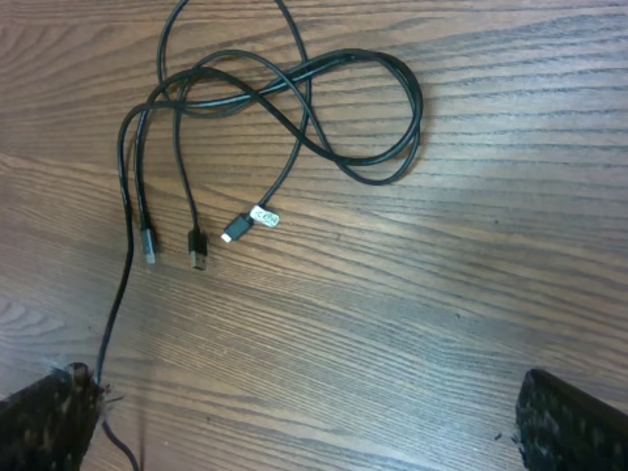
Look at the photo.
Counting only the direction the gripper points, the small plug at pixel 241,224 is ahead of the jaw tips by 22cm.
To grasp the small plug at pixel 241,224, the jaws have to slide left.
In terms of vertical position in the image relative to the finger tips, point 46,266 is further up.
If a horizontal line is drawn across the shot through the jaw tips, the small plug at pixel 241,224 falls above it.
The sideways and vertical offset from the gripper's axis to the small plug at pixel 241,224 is 6cm to the left and 5cm down.
